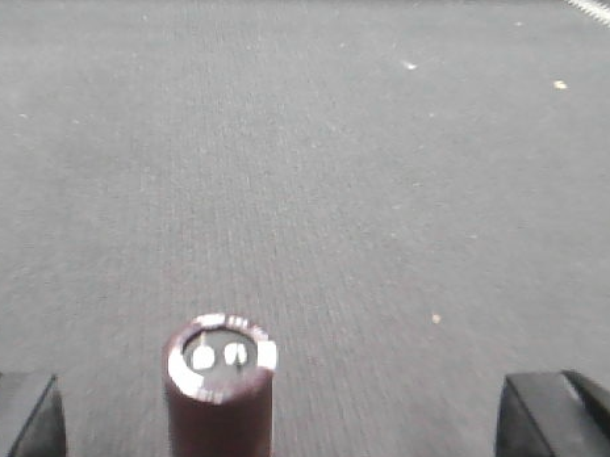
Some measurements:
Q1. The point at 126,38 to the point at 594,143, how far? [cm]
A1. 28.5 centimetres

Q2. Is the point at 594,143 more distant from the camera than 30 centimetres? Write 1 for yes and 0 for no.
A2. 1

Q3. How far does the camera sit from the point at 90,139? [cm]
A3. 31.0 centimetres

Q4. Which sits closer to the camera, the point at 604,184 or the point at 104,372, in this frame?
A4. the point at 104,372

Q5. distance from camera to the point at 126,38? [cm]
A5. 41.5 centimetres

Q6. depth of the point at 72,200
[cm]
A6. 26.9 centimetres

